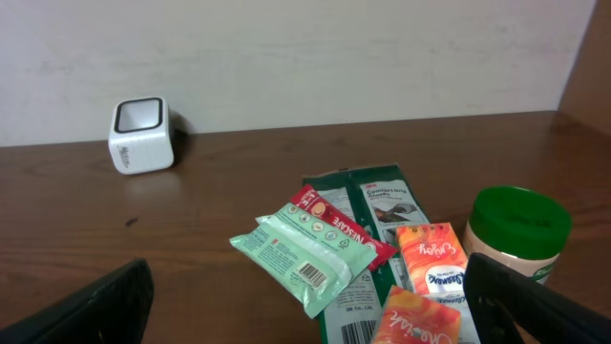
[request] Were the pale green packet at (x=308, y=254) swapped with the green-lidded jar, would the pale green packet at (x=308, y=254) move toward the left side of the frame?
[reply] No.
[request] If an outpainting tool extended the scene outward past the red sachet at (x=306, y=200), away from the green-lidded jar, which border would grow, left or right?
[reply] Left.
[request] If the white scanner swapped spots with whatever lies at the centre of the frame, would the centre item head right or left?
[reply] Left.
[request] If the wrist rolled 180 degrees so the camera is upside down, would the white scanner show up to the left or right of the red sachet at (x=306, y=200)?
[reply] Right.
